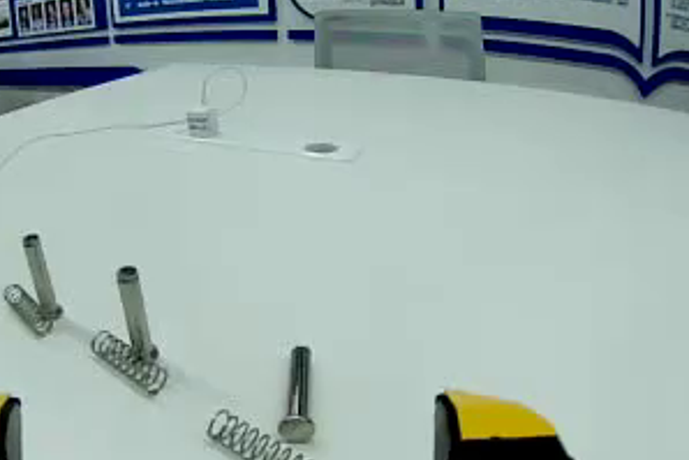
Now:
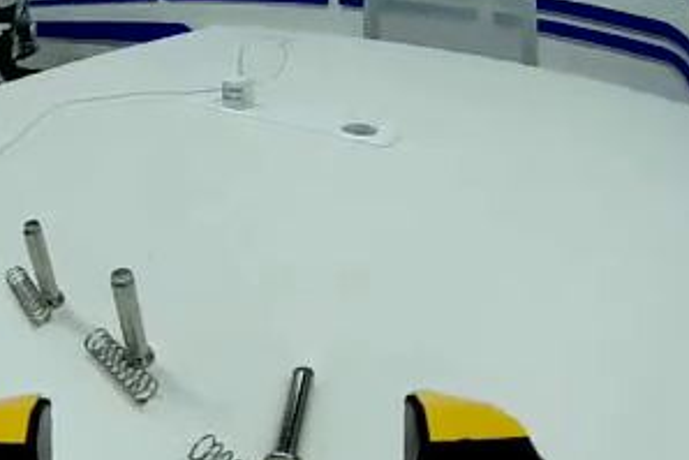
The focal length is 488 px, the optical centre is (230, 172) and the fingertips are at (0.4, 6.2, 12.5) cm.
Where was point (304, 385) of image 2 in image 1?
[303, 361]
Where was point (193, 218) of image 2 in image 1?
[176, 233]
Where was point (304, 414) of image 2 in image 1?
[308, 385]
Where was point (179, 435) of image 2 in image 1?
[195, 416]
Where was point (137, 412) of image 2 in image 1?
[150, 402]
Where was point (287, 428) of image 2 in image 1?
[295, 396]
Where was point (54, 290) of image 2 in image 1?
[52, 303]
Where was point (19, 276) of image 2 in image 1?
[16, 293]
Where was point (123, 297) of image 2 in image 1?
[129, 293]
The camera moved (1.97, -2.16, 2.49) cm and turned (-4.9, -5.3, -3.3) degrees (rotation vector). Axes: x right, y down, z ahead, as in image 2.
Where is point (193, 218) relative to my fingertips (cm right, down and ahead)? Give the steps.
Match in image 1: (176, 233)
Lens distortion: small
Corrected for the turn = (176, 233) rotated by (4.9, 5.3, 3.3) degrees = (219, 189)
Shift in y = 189 - 218 = -29 px
Pixels from centre = 189 - 172 = 17 px
Depth = (focal length * move down - pixels from centre * move ahead) / shift = (488 * (-2.16) - 17 * 2.49) / (-29) = (-1054.08 - 42.33) / (-29) = -1096.41 / (-29) = 37.8 cm
Right of the camera = (x - centre x) * depth / focal length = (193 - 230) * 37.8 / 488 = -2.9 cm
Down from the camera = (y - centre y) * depth / focal length = (218 - 172) * 37.8 / 488 = 3.6 cm
From the fingertips = (right, down, depth) - fingertips = (-2.9, 3.6, 37.8) - (0.4, 6.2, 12.5) = (-3.3, -2.6, 25.3) cm
Between the fingers? no
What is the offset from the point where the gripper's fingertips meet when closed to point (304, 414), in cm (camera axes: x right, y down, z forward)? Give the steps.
Match in image 1: (308, 385)
Lens distortion: too large to triangulate
Estimated depth ≈ 20.2 cm
Right of the camera ≈ 3.4 cm
Down from the camera ≈ 11.1 cm
From the fingertips = (right, down, depth) - fingertips = (3.4, 11.1, 20.2) - (0.4, 6.2, 12.5) = (3.0, 4.9, 7.7) cm
Between the fingers? no
